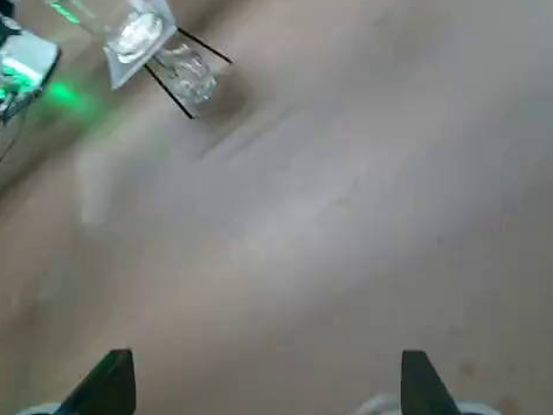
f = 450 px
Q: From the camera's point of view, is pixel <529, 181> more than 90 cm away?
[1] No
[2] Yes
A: [1]
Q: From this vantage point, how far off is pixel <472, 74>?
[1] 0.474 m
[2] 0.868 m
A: [1]
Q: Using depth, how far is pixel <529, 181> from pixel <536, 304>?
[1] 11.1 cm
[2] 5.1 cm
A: [1]
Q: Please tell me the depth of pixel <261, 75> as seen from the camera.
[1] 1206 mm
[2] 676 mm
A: [2]
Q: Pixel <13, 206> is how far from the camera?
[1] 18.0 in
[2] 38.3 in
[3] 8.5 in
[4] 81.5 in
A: [2]
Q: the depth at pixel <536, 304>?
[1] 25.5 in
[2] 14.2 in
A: [2]
